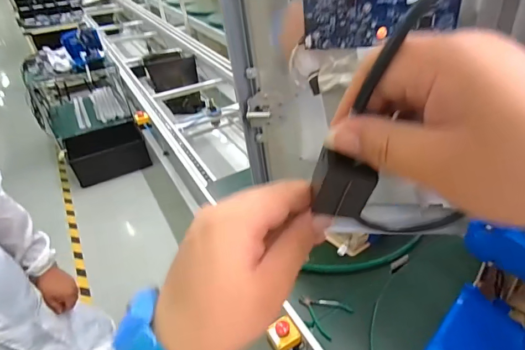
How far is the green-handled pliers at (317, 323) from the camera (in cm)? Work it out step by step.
Edges: (299, 299), (353, 311)
Physical span across the line of sight: about 15.7 cm
Span in pixels = sqrt((353 - 299)^2 + (311 - 299)^2) = 55 px
Focal length: about 360 px
Distance = focal length * physical span / span in pixels = 360 * 15.7 / 55 = 102.8 cm
